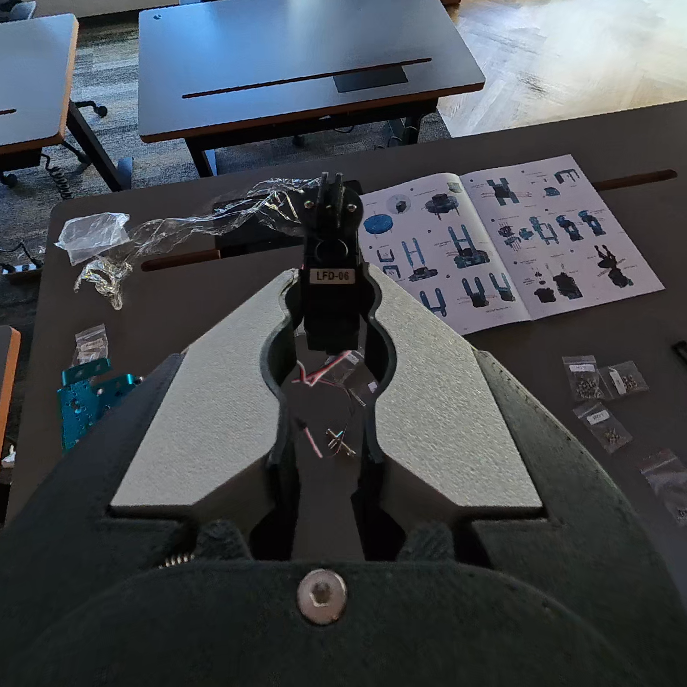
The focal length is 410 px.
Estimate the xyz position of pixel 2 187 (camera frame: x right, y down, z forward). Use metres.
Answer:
(-1.772, -0.821, 2.046)

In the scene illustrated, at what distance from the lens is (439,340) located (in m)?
0.099

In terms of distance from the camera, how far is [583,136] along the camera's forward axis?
2.409 feet

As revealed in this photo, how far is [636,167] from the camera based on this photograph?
2.309 ft

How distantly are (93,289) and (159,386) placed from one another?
632 millimetres

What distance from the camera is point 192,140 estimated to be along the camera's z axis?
140.7 cm

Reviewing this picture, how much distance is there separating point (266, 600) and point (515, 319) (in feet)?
1.949

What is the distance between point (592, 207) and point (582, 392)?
328mm

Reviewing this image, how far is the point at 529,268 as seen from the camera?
624 mm

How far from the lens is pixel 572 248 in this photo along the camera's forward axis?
2.098ft

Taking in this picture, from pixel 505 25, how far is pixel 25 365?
3352mm

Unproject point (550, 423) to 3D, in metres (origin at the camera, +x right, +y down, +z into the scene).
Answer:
(0.039, 0.014, 0.079)

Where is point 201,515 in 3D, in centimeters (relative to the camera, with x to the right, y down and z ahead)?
(-2.2, 2.6, 6.6)

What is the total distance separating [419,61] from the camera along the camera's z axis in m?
1.427

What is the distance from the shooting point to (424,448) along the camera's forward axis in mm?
75

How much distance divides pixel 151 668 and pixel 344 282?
102 mm

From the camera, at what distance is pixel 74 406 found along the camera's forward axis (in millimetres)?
222
